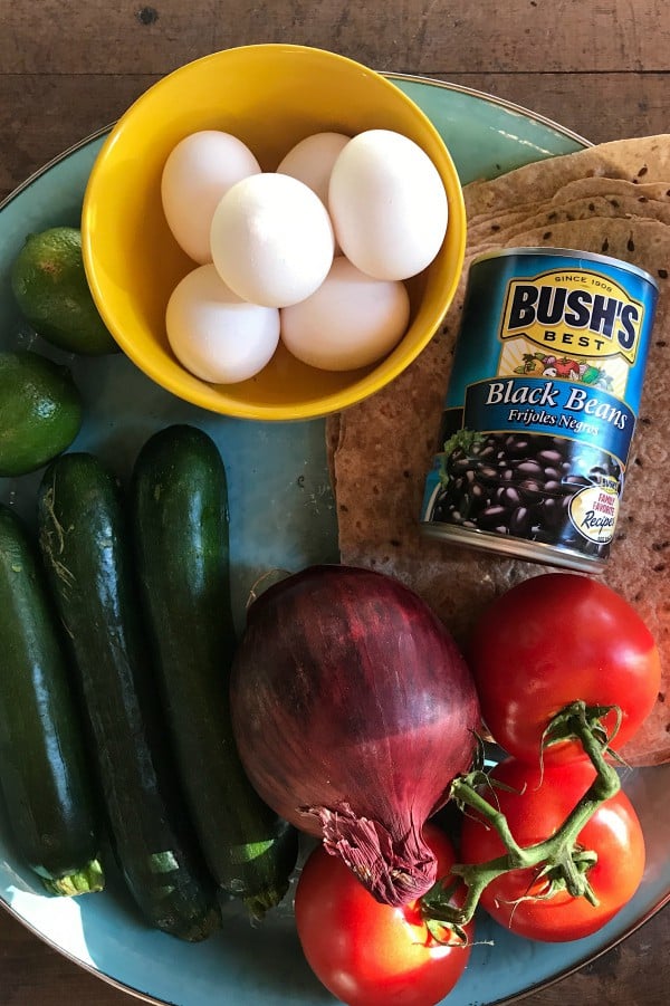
the tomato at x=562, y=660 grip opening (centimetres)	6.8
the dark green zucchini at x=201, y=660 longest visible dimension (centimetres)	19.2
the yellow bowl physical width (centimetres)	13.9
